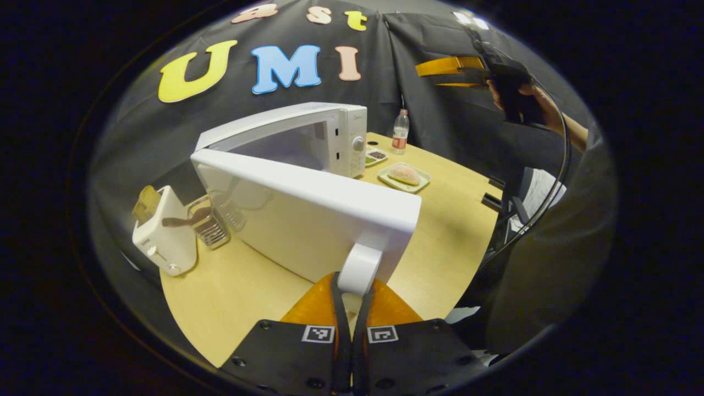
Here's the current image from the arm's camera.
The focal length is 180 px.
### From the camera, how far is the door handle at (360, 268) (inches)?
4.5 in.

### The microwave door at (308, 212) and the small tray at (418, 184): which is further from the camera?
The small tray.

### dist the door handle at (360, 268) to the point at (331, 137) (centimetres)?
42.0 cm.

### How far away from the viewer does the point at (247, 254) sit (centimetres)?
35.0 cm.

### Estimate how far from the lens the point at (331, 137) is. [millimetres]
447 mm.

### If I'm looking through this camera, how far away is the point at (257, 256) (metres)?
0.349 m.

